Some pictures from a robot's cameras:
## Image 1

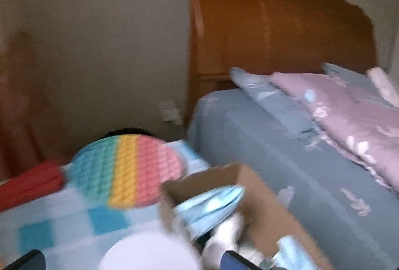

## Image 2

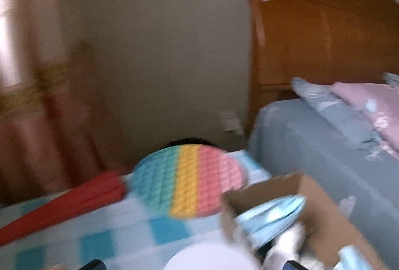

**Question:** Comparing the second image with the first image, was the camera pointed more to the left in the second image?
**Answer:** yes

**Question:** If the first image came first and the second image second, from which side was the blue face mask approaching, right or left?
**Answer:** left

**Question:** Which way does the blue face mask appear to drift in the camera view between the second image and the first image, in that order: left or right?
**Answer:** left

